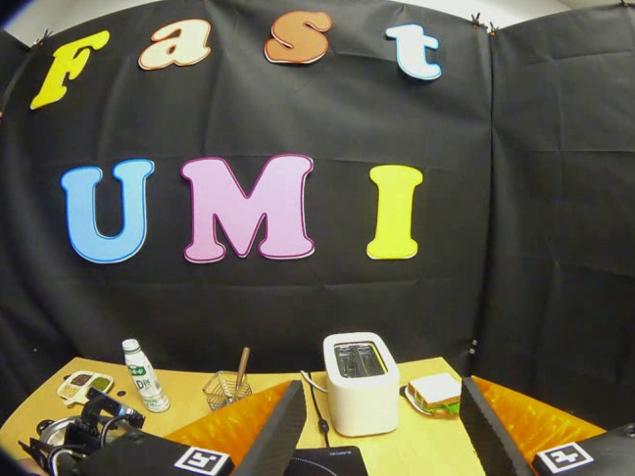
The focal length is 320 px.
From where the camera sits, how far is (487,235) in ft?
3.292

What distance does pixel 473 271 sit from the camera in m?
1.003

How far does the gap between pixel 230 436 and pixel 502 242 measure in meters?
1.083

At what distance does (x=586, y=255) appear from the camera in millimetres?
646

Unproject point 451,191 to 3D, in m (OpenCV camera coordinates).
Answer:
(0.437, -0.179, 0.960)

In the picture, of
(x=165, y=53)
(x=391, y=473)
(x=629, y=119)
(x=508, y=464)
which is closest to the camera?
(x=508, y=464)

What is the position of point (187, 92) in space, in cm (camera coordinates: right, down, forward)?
(-42.2, -49.3, 81.1)

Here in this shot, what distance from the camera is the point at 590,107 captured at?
58.9 centimetres

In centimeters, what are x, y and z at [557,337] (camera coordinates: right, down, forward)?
(71.7, 35.4, 71.0)

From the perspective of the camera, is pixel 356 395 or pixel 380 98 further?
pixel 380 98

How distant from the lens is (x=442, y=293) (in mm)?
983

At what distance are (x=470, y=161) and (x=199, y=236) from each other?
91.8 centimetres

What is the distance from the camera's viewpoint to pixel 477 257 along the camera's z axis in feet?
3.286

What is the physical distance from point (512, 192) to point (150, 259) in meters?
1.180

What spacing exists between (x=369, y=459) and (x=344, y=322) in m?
0.534

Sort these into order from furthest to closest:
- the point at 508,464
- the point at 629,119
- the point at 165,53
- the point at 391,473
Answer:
the point at 165,53
the point at 629,119
the point at 391,473
the point at 508,464

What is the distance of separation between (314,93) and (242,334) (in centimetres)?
84.6

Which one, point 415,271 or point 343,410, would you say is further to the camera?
point 415,271

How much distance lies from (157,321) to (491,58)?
1623 mm

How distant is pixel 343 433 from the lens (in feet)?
1.585

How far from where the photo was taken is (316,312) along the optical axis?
920 mm

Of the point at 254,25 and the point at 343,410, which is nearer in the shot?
the point at 343,410

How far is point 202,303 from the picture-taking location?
87.4 centimetres
